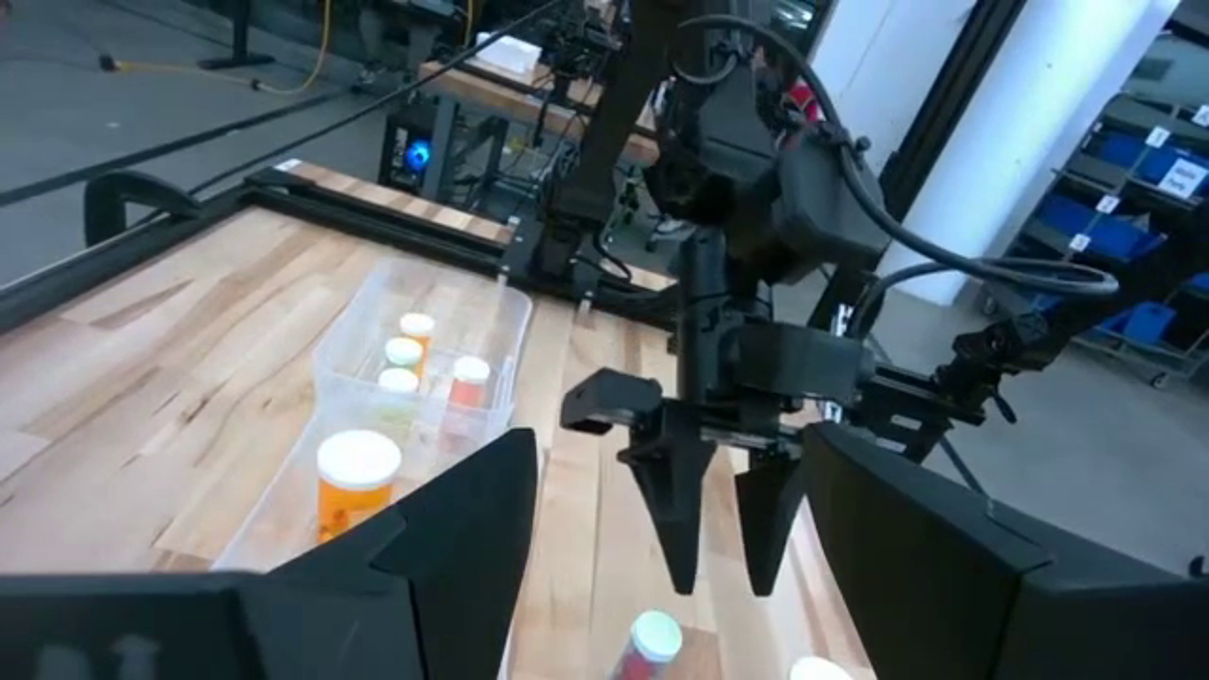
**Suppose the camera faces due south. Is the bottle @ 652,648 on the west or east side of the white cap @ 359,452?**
west

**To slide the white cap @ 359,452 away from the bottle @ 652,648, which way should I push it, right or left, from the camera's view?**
left

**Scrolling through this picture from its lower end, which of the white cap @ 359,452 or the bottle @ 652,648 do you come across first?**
the bottle

